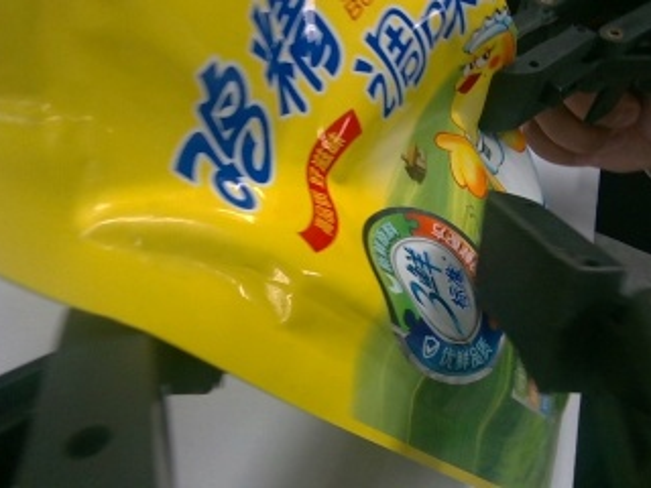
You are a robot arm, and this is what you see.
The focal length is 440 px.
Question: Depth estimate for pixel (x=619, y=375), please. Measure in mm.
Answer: It's about 69 millimeters away.

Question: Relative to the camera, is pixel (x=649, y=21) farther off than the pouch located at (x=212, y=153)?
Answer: yes

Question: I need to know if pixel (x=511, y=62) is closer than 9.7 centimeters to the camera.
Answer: no

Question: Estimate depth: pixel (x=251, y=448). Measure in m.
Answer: Somewhere near 0.149 meters.

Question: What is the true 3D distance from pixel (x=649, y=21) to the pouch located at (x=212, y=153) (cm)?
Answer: It comes to 15.6 centimeters.

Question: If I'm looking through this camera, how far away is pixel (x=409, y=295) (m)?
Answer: Close to 0.100 meters.

